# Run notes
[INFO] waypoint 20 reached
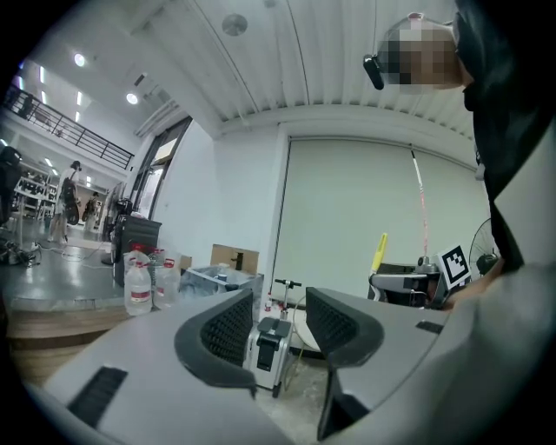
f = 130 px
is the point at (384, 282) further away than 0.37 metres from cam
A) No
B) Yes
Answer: A
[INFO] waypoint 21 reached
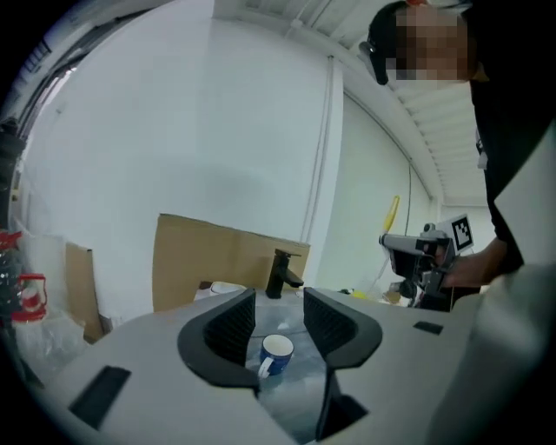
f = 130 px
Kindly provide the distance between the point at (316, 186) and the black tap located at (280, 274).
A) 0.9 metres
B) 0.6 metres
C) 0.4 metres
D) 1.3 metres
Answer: C
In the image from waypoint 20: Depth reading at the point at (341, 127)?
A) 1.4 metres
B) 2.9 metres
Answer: A
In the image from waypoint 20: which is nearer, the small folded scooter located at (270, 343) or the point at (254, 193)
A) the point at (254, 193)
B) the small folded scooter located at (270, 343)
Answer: B
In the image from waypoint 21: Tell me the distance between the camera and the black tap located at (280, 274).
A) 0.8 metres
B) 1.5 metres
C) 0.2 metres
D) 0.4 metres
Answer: D
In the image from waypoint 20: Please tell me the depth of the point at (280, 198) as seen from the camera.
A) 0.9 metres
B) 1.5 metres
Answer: B
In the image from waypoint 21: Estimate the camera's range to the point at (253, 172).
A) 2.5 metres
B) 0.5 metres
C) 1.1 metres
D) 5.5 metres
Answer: B
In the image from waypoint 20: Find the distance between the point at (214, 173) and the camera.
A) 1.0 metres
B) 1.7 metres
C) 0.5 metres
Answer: B
